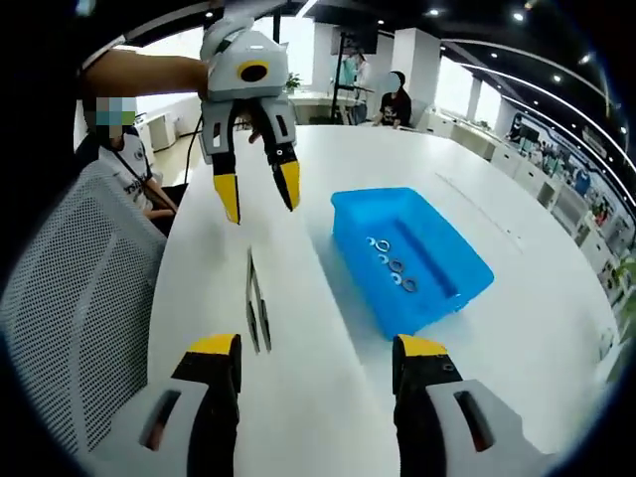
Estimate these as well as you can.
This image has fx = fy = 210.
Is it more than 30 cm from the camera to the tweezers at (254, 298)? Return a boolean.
False

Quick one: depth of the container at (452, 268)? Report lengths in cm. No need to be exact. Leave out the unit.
20

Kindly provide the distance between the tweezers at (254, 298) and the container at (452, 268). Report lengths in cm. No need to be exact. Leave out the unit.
22

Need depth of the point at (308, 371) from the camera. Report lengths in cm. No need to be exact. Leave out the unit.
14

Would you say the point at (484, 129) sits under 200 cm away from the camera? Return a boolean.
False

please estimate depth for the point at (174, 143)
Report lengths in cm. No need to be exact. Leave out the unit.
312

